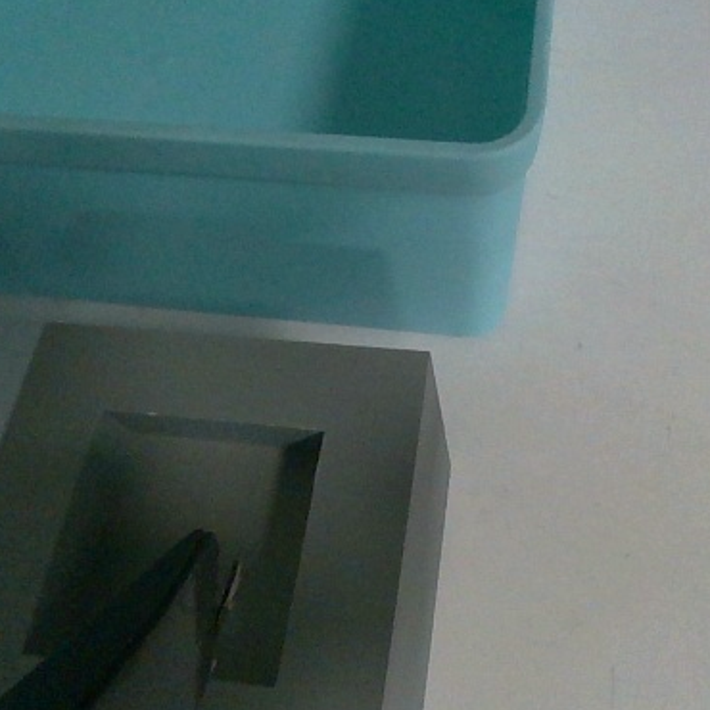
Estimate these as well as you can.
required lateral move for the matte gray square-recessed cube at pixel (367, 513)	left
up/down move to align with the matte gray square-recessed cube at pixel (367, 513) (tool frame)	down by 3.2 cm
